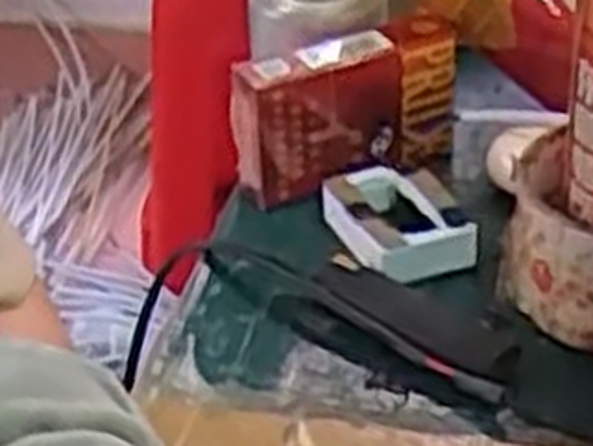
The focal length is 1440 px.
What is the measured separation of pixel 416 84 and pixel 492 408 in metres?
0.16

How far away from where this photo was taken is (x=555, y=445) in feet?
1.46

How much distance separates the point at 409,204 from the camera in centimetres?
55.1

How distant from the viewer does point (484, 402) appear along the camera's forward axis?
462 mm

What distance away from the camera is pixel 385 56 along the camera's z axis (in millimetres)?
560

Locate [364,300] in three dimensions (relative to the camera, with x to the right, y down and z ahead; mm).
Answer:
(24, 27, 507)

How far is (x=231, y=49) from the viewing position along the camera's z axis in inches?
58.93

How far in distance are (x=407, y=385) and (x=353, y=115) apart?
0.14 metres

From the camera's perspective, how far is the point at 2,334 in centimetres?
34.5

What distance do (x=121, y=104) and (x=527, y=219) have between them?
1.76 meters

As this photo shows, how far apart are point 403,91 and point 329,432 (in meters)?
0.16

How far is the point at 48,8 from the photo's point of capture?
2219 mm

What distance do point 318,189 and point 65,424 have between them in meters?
0.25

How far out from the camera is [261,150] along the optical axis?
1.878 feet

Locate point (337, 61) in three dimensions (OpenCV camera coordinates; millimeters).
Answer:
(16, -64, 569)

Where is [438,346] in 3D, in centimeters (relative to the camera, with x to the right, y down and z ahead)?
(4.8, 4.1, 48.1)

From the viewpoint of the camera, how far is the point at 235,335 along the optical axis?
508mm
